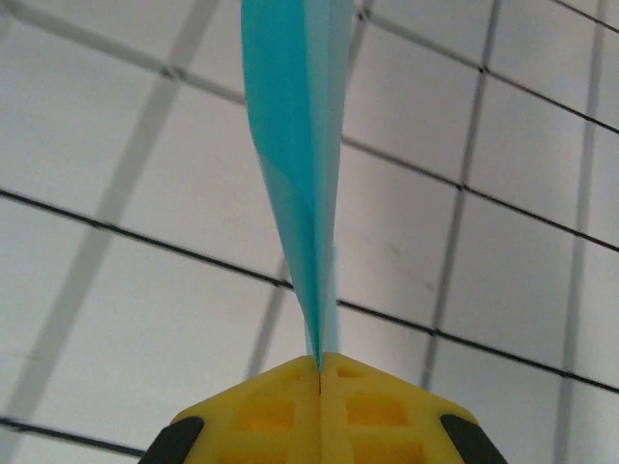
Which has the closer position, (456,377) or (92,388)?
(92,388)

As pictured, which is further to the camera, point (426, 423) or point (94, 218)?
point (94, 218)

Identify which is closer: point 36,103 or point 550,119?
point 36,103

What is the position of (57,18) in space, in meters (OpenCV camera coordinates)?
(-0.146, -0.126, 0.219)

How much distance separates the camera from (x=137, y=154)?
21.4 cm

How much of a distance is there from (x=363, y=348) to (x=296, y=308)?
0.045m

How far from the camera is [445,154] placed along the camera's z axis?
26.3cm

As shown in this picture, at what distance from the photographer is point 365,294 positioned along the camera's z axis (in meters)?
0.228

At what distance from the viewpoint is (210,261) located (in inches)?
8.30

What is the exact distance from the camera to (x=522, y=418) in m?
0.236

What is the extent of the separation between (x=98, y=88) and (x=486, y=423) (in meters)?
0.302

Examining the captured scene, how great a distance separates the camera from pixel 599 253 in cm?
27.7

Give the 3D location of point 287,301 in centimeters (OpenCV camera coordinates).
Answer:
(-1.2, 3.7, 21.6)

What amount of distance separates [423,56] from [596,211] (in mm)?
174

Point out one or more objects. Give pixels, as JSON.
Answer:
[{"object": "slim light teal paper plane", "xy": [295, 145]}]

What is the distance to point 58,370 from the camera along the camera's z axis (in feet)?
0.601

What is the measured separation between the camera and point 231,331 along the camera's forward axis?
20.6 cm

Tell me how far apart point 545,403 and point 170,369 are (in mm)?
230
